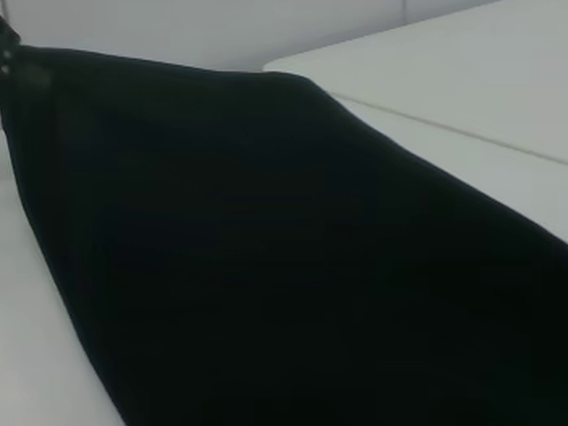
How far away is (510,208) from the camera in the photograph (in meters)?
0.51

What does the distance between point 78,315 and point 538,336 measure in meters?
0.20

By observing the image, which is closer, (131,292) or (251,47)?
(131,292)

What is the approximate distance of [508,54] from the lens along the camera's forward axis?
799 mm

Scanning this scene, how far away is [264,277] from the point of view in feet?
1.49

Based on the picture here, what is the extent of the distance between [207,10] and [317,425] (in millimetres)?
540

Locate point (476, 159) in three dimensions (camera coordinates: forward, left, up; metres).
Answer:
(0.585, -0.113, 0.032)

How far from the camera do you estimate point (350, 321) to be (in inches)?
16.24

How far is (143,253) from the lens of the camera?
1.587 ft

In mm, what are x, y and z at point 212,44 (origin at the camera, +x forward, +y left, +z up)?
(834, 61, 145)

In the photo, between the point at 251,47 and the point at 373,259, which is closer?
the point at 373,259

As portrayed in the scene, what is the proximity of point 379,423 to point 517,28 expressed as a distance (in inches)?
23.98

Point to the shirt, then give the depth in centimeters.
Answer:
(353, 313), 41.8 centimeters

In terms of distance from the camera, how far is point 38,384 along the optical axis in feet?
1.30

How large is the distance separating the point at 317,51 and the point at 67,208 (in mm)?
399

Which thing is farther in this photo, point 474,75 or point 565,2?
point 565,2

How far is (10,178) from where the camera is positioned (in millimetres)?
637

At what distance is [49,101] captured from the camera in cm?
60.0
